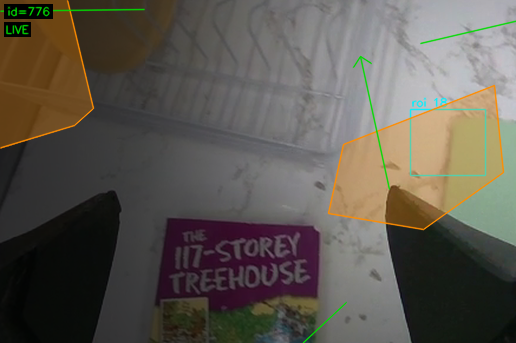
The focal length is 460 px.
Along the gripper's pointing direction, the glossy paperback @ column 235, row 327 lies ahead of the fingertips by 3.5 cm.
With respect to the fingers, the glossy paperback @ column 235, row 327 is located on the left.
